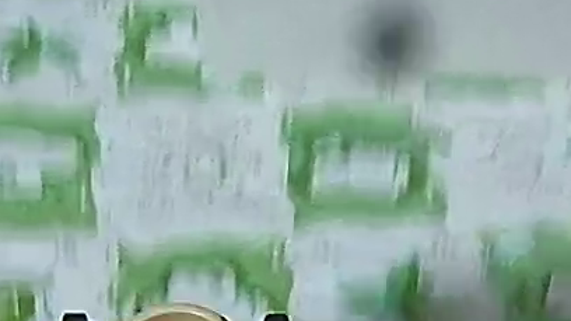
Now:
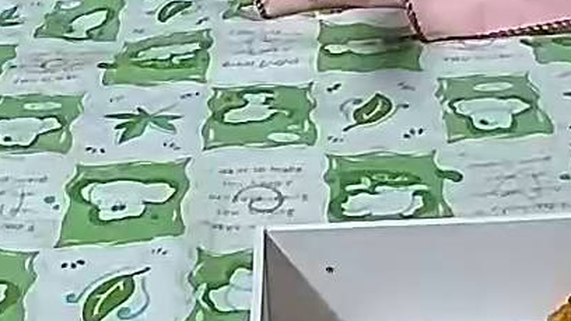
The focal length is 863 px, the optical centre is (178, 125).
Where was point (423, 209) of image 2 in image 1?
out of view
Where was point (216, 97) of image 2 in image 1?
out of view
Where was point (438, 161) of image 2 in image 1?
out of view
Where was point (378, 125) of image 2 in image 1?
out of view
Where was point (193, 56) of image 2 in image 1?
out of view
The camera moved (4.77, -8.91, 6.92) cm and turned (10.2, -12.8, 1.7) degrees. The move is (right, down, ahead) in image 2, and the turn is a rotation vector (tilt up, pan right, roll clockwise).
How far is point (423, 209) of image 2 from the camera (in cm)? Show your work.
Match in image 1: out of view, so can't triangulate
Estimated depth ≈ 29.2 cm
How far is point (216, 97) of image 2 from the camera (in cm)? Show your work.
Match in image 1: out of view, so can't triangulate
Estimated depth ≈ 35.8 cm
